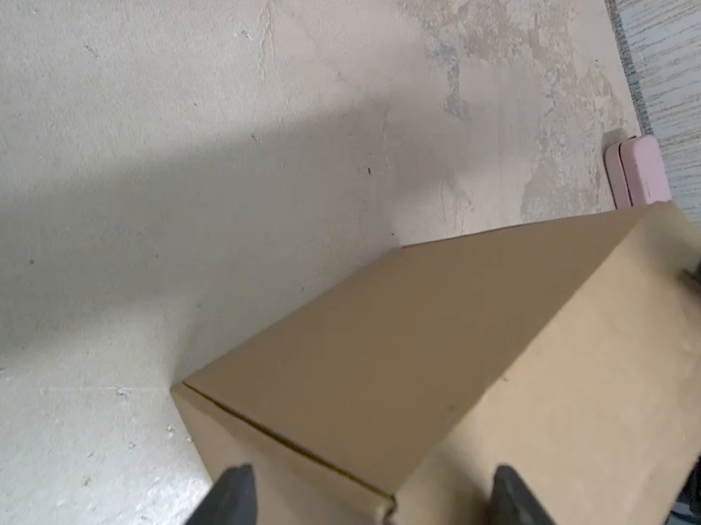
The point at (663, 350) is how far from the camera in cm?
13.8 cm

Estimate, in the real 3D scene, the distance from the point at (630, 70) to the point at (663, 350). Answer in cm.
54.4 cm

How much distance separates the camera from the point at (630, 70) in cm?
55.0 cm

distance from camera to the point at (613, 179) in cm?
45.6 cm

